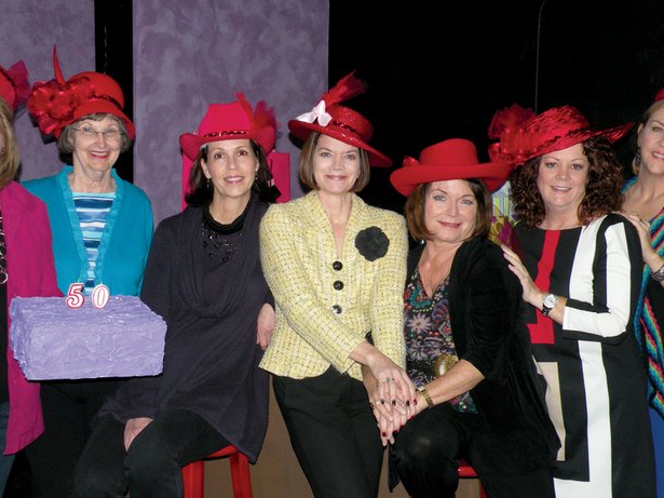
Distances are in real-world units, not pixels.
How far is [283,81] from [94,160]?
219cm

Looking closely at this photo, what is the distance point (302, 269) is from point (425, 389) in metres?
0.55

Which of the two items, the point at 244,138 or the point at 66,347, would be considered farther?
the point at 244,138

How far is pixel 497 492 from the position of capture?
8.48ft

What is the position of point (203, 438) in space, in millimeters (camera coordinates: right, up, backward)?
(-410, -602, -2752)

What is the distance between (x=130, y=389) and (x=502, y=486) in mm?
1240

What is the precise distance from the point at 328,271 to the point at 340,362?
0.33 meters

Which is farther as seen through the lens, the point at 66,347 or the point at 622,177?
the point at 622,177

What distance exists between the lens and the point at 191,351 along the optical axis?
2.85 meters

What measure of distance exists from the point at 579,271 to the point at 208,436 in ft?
4.30

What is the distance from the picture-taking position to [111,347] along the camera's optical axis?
2.55 m

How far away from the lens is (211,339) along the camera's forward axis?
2.87 m

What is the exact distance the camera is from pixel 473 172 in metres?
2.84

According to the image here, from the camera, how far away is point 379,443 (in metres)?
2.77

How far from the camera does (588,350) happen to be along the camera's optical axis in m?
2.76

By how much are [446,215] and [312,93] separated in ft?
8.63

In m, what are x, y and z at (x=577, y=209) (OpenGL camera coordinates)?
(0.83, 0.13, -2.91)

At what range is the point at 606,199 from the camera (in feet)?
9.42

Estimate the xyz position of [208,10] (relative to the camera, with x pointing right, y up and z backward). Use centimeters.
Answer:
(-66, 128, -468)

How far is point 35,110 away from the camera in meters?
3.21
